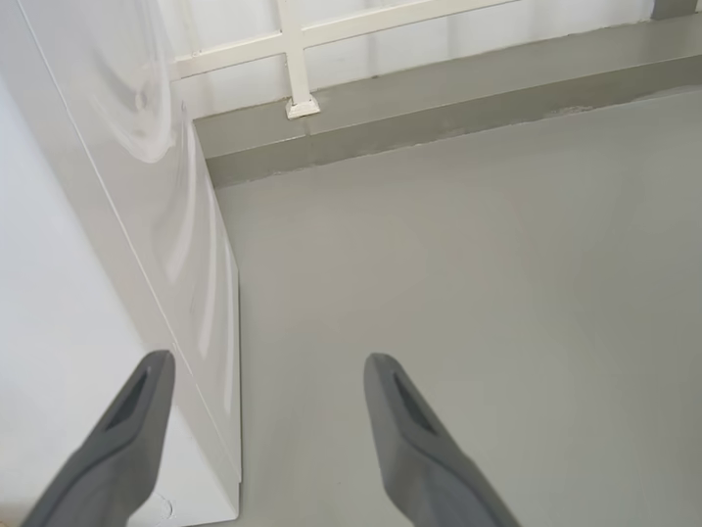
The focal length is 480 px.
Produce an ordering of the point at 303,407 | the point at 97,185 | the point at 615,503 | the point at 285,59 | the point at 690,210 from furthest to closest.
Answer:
the point at 285,59
the point at 690,210
the point at 303,407
the point at 615,503
the point at 97,185

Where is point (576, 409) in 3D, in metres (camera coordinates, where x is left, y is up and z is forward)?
(-0.215, -0.142, 0.505)

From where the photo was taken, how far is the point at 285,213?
841 mm

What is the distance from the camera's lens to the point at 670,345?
55.0 cm

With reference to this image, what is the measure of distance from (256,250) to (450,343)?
344mm

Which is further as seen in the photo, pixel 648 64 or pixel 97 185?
pixel 648 64

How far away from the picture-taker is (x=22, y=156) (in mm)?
191

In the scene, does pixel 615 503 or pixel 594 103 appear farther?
pixel 594 103

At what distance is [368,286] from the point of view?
2.215 feet

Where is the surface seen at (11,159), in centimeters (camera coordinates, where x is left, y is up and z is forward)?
(15.0, 4.8, 19.0)

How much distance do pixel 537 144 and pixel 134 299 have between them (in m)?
0.784

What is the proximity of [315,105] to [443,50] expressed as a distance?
0.927ft

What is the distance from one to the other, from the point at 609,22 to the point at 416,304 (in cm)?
80.2

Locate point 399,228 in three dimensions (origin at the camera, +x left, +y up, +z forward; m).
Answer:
(-0.072, 0.052, 0.763)

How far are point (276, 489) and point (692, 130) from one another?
834 mm

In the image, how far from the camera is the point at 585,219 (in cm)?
72.3

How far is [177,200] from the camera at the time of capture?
423 millimetres

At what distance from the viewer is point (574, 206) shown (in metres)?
0.747

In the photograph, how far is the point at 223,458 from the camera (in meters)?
0.419

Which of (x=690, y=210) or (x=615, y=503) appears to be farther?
(x=690, y=210)

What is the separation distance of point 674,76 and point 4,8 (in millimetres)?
1060

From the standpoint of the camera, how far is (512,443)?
0.484m

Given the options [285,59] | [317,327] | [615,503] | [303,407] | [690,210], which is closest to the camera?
[615,503]
